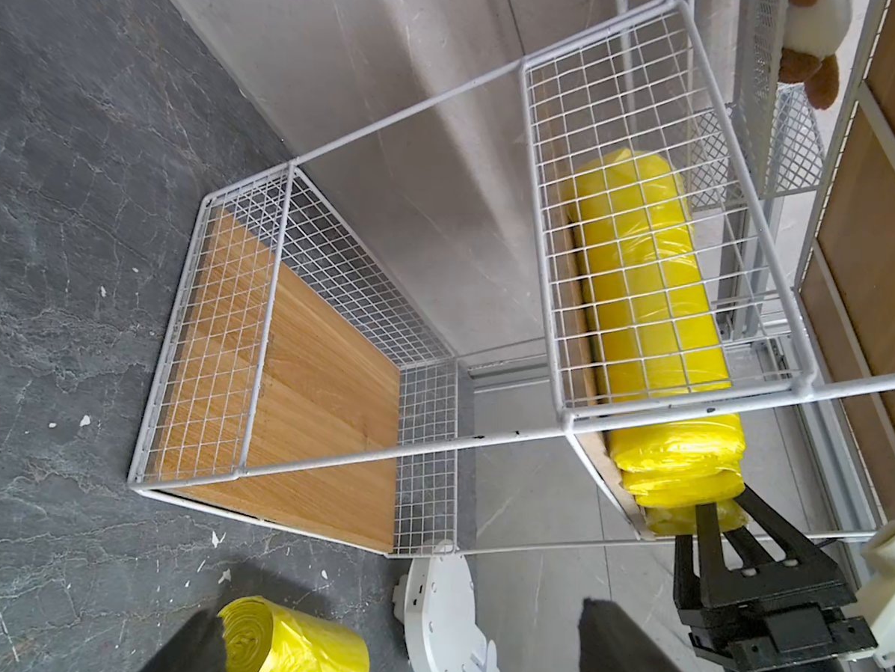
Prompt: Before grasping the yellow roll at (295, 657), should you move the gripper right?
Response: nope

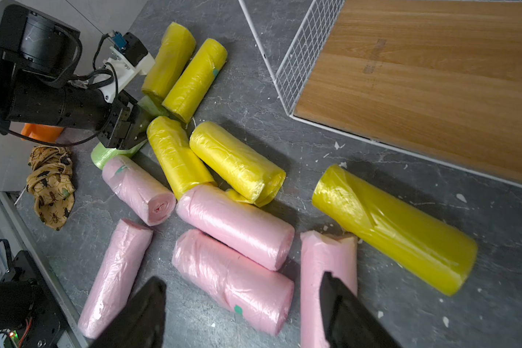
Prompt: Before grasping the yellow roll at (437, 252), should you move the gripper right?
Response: yep

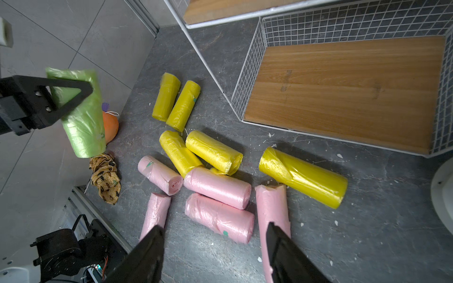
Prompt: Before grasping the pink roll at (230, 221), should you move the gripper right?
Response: yep

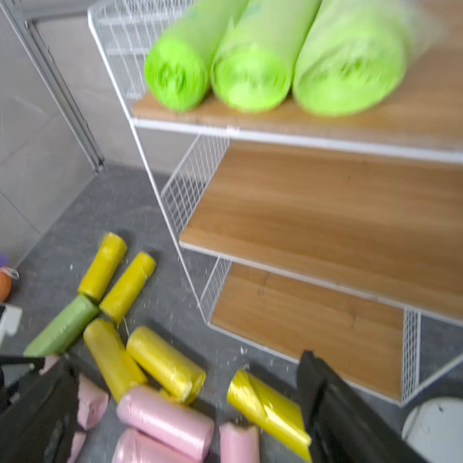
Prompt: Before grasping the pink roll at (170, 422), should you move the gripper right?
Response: nope

